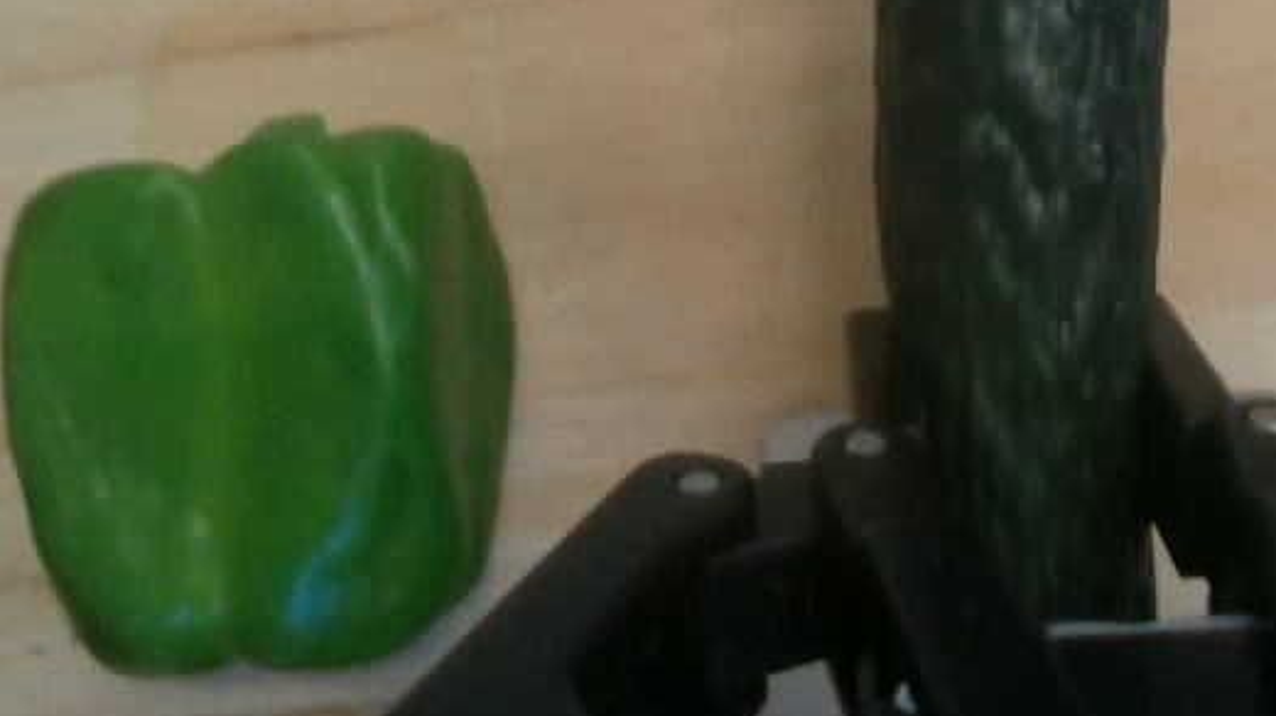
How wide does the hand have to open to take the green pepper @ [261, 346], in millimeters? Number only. 75
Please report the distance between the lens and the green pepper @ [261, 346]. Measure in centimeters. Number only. 20.7
